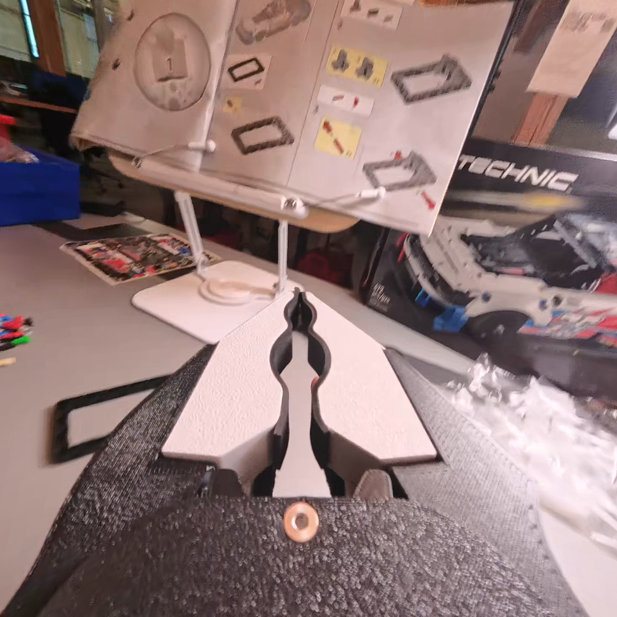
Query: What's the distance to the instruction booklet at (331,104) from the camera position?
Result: It's roughly 29.4 cm from the lens.
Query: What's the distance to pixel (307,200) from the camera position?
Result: It's roughly 30.3 cm from the lens.
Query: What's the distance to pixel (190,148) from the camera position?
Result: It's roughly 31.6 cm from the lens.
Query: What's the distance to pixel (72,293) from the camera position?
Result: It's roughly 36.8 cm from the lens.
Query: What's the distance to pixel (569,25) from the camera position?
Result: It's roughly 175.1 cm from the lens.
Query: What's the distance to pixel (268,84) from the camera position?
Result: It's roughly 30.3 cm from the lens.
